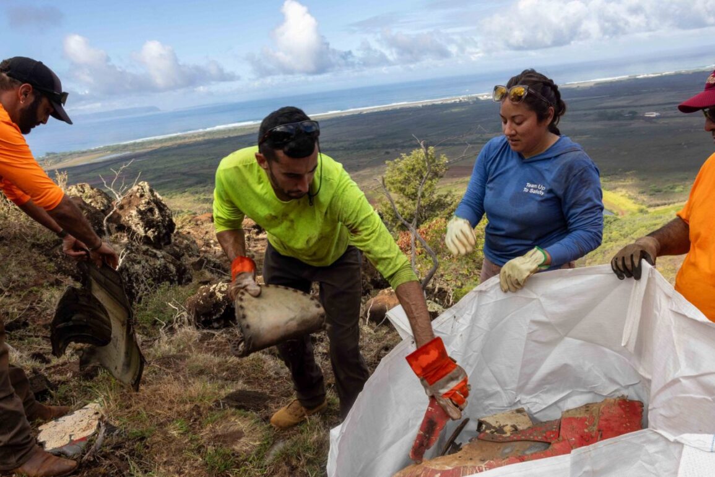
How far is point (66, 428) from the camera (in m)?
2.082
